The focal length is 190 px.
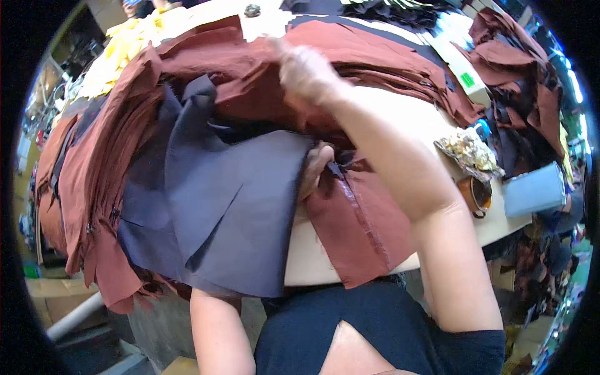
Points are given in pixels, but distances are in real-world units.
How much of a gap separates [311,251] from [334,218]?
0.217 feet

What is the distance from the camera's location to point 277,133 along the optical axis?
283mm

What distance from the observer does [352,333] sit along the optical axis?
0.191 metres

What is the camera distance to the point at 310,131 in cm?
30.1

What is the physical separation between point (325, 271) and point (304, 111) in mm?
250

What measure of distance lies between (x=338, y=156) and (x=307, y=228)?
0.129 metres

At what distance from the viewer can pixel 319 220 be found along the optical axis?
308mm

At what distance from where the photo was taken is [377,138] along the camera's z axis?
0.185 m

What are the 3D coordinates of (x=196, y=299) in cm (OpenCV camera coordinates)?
(-16.2, 15.0, 21.5)

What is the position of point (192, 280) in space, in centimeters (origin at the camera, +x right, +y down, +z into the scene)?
(-16.9, 12.5, 22.7)

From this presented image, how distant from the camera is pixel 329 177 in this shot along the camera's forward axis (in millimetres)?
320

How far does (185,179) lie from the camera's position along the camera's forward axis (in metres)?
0.260

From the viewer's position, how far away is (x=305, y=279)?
0.953 ft

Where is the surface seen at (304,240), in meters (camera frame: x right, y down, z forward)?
(-0.005, 0.070, 0.301)

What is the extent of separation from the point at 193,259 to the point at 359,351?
0.254 m

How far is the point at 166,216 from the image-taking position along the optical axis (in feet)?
0.814
